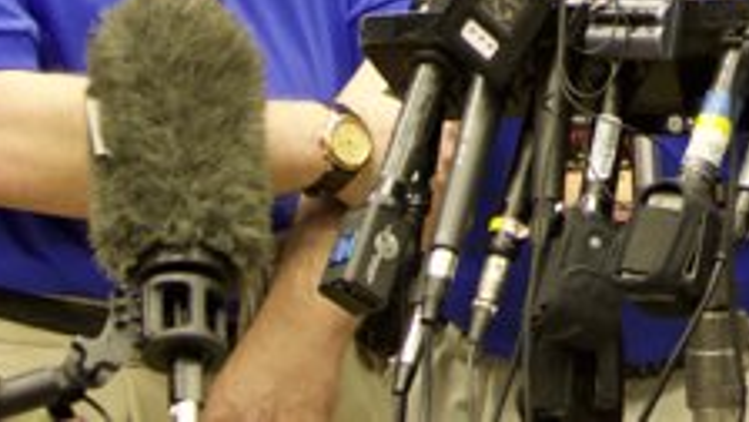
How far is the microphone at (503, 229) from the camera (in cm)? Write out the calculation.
Edges: (530, 130), (479, 351)
Physical size across the view ~ 17.8 cm
Size in pixels = sqrt((530 - 479)**2 + (351 - 130)**2) = 227 px
Focal length ~ 5820 px
Distance from the camera = focal length * physical size / size in pixels = 5820 * 17.8 / 227 = 456.4 cm
